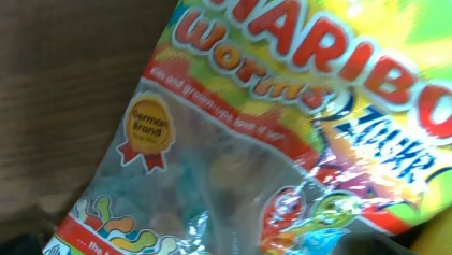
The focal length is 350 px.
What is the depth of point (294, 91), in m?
0.126
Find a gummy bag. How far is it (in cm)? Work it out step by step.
Position in the image: (337, 101)
Opposite edges: (138, 85), (407, 228)
Size in pixels = sqrt((407 - 138)**2 + (228 - 85)**2) = 305 px
Real size ~ 11.8 cm
Distance from the camera = focal length * real size / size in pixels = 350 * 11.8 / 305 = 13.5 cm
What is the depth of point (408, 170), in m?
0.127
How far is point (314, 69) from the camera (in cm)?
12.7
